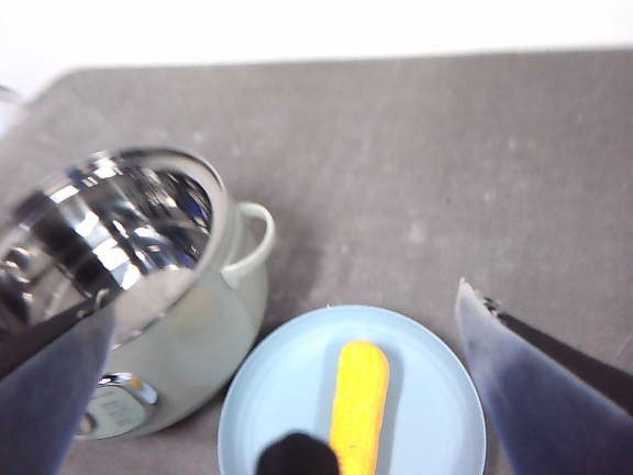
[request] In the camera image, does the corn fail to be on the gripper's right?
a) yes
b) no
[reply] b) no
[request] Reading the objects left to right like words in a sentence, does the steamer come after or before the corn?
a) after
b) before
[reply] b) before
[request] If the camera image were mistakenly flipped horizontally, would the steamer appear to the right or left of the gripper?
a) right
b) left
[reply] a) right
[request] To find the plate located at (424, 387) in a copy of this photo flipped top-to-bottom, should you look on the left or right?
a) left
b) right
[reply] b) right
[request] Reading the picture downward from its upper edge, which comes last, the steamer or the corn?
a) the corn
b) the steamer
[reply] a) the corn
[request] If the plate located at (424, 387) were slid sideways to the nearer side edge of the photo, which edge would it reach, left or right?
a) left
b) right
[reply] b) right
